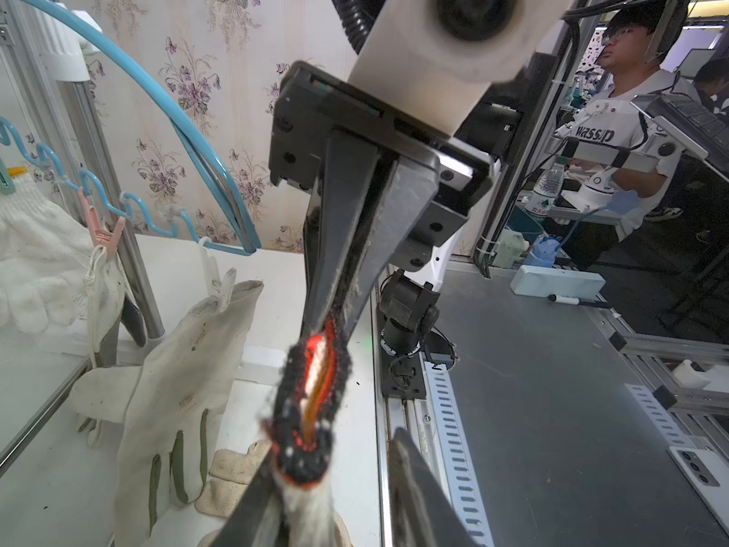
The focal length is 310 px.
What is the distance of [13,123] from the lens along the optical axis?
561 mm

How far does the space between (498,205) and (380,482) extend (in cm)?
59.7

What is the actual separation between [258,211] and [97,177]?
1.592 ft

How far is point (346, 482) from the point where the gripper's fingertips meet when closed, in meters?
0.354

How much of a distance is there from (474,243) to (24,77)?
1.035 m

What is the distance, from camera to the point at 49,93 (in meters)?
0.589

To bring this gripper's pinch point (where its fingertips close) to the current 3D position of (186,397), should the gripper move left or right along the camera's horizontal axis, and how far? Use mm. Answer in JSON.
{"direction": "left", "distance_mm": 176}

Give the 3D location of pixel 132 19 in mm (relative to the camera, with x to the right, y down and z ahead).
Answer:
(-437, -448, 541)

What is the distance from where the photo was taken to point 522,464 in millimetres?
449

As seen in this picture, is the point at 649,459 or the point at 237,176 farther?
the point at 237,176

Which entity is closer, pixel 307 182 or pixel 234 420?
pixel 307 182

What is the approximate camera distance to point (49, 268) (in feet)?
1.252

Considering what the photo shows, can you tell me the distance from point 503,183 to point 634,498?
0.545 meters

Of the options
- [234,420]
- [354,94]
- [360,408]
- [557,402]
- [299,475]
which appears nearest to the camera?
[299,475]

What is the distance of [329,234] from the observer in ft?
0.340

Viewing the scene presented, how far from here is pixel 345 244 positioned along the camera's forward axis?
0.104m

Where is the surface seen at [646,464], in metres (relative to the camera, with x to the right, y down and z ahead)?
(0.415, 0.264, 0.486)

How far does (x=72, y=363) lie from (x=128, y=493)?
0.939 ft

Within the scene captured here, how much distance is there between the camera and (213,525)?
33.1 centimetres

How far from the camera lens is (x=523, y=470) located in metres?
0.443

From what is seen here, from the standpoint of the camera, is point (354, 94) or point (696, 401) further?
point (696, 401)

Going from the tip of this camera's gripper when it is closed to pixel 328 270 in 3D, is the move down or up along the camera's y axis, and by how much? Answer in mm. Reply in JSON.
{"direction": "up", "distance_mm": 50}

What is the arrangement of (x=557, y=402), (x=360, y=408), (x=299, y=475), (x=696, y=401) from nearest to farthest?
(x=299, y=475) < (x=360, y=408) < (x=557, y=402) < (x=696, y=401)

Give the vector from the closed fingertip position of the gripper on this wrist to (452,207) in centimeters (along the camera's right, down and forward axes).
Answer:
(4.8, -7.9, 5.3)

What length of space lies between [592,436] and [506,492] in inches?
7.65

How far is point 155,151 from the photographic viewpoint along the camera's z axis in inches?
26.53

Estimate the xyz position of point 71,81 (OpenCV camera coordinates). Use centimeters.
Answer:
(-25.5, -15.6, 24.6)
